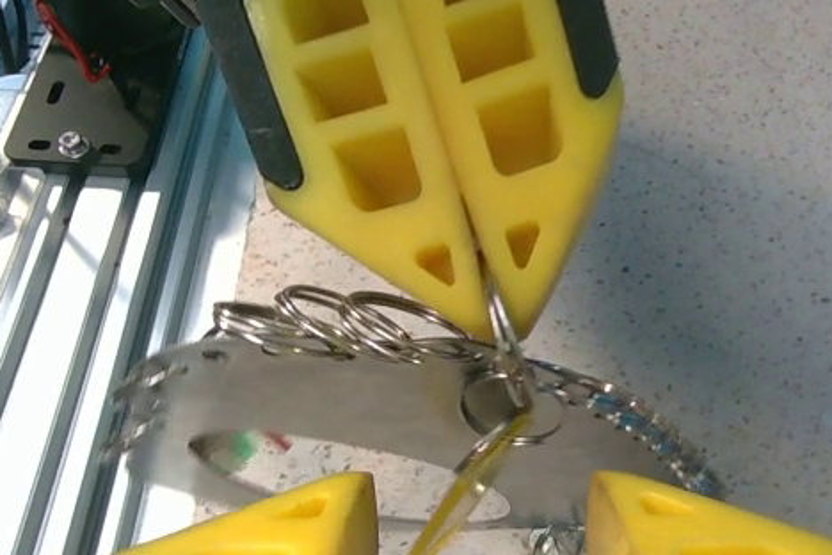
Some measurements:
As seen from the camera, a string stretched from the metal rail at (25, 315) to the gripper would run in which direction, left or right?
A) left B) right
B
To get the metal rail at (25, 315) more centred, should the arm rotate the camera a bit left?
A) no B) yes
B
